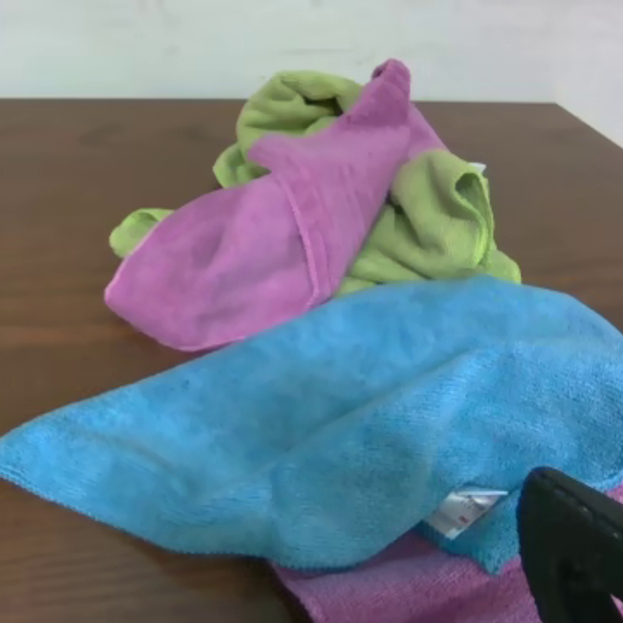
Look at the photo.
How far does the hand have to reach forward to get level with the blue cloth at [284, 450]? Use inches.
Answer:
Roughly 5 in.
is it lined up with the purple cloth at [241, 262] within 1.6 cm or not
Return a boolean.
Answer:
False
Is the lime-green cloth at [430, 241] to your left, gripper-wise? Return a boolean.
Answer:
False
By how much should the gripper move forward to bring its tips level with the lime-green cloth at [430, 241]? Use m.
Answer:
Roughly 0.26 m.
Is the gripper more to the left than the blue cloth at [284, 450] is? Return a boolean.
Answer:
True
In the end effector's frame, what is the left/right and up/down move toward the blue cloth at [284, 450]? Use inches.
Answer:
Right by 1 in, down by 4 in.
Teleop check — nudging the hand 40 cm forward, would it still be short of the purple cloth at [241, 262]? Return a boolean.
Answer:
False
